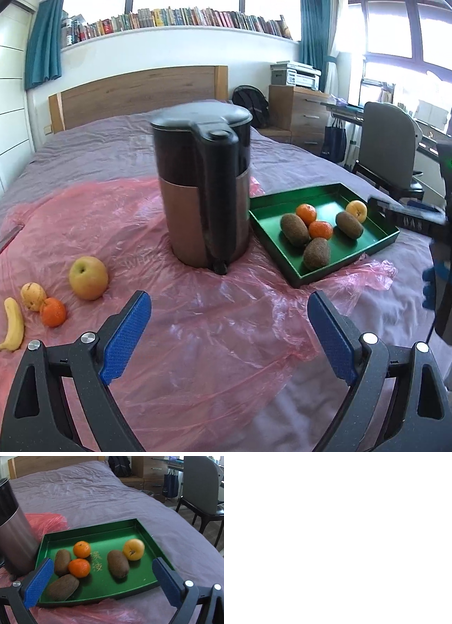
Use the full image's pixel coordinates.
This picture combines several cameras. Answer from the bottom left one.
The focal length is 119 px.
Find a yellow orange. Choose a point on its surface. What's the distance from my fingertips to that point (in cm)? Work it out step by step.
Where the fingertips would meet: pixel (103, 556), depth ~ 12.9 cm
Yellow orange: pixel (134, 547), depth ~ 25.3 cm
Ahead = object depth - fingertip depth = 25.3 - 12.9 = 12.4 cm
Right of the fingertips ~ 6.8 cm
Down from the fingertips ~ 1.5 cm
Straight-line distance = sqrt(ahead**2 + right**2 + down**2) = sqrt(12.4**2 + 6.8**2 + 1.5**2) = 14.2 cm
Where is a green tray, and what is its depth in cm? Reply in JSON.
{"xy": [87, 533], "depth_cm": 36.1}
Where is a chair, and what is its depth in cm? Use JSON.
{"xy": [201, 491], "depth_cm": 67.3}
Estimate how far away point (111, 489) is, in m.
0.769
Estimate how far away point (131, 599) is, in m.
0.184
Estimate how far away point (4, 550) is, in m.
0.200
